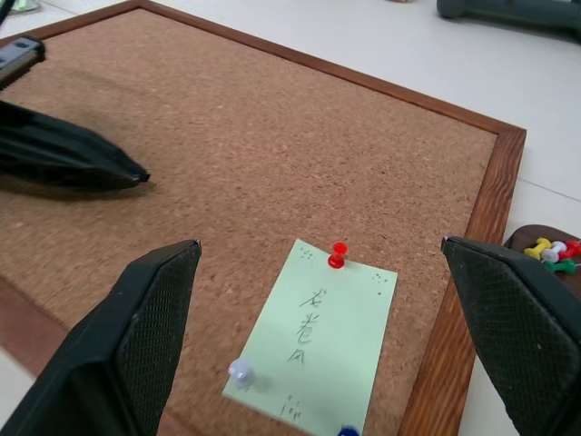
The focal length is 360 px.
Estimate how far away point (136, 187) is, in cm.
19.1
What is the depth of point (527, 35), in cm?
45.1
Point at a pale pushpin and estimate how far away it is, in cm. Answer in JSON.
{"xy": [241, 371], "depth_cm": 12.9}
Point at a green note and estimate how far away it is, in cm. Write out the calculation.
Pixel: (313, 345)
Opposite edges: (257, 320), (377, 361)
Apparent span = √((377 − 257)² + (361 − 320)²) = 127 px
Actual span ≈ 5.0 cm
Distance from the camera = focal length × actual span ÷ apparent span = 360 × 5.0 ÷ 127 = 14.2 cm
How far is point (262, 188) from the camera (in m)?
0.198
